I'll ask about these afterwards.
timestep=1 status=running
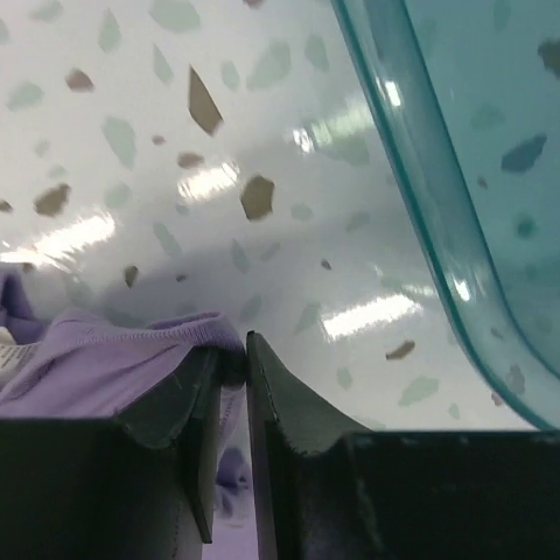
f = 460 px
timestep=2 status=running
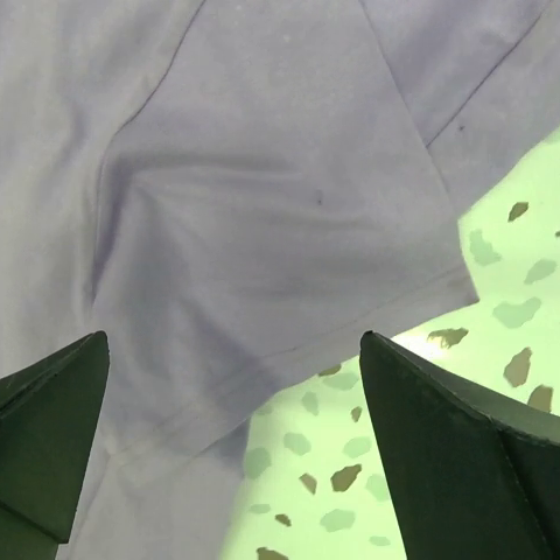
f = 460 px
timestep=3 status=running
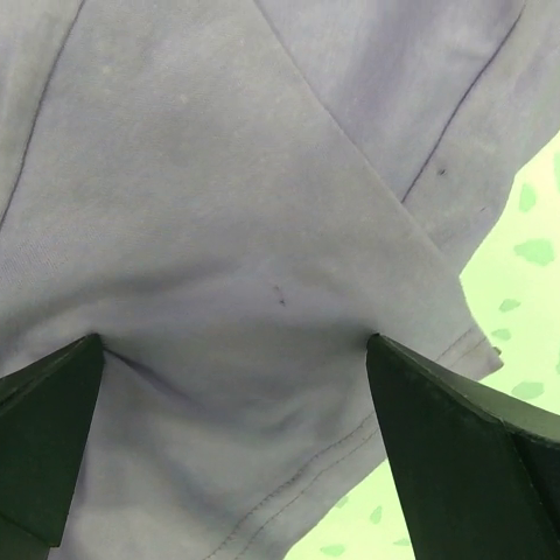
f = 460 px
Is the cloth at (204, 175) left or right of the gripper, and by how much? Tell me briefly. Roughly 0.8 centimeters to the left for the cloth at (204, 175).
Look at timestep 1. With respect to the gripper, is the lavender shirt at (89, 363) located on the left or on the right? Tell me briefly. Pretty sure it's left.
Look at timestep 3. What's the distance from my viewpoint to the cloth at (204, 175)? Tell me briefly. That's 13.7 centimeters.
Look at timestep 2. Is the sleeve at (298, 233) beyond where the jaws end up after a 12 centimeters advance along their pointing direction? no
